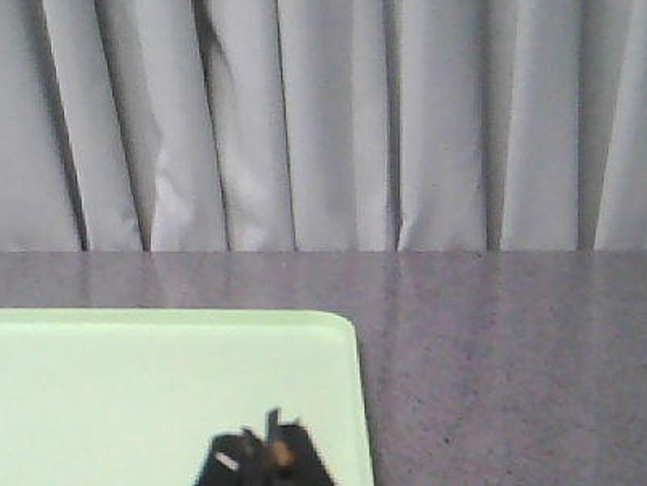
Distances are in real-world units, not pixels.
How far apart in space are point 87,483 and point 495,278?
0.44 meters

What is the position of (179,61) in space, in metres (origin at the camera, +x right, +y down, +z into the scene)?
(-0.139, -0.175, 0.761)

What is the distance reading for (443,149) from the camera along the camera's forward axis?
2.584 ft

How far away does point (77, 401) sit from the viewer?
0.47m

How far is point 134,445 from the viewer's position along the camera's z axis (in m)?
0.43

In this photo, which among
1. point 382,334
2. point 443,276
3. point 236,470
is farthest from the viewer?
point 443,276

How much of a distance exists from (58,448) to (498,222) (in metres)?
0.53

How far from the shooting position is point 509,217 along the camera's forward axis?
0.80m

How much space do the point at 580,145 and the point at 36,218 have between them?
0.55m

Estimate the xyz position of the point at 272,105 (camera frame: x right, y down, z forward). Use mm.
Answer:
(-50, -134, 773)

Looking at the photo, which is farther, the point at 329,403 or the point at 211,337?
the point at 211,337

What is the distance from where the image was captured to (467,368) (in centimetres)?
54.1

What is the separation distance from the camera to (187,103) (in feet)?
2.54

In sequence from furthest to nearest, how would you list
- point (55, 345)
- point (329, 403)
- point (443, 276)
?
point (443, 276), point (55, 345), point (329, 403)

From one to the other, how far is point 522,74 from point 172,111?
33.0 cm

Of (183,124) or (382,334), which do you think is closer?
(382,334)

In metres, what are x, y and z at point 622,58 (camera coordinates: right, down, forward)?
(0.263, -0.163, 0.745)

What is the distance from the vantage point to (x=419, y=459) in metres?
0.43

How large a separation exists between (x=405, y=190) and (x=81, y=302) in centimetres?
33.6

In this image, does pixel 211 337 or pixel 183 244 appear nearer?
pixel 211 337

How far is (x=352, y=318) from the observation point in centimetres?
62.8

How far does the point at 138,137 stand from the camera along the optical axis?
0.80 m

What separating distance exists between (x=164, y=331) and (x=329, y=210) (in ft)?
0.90
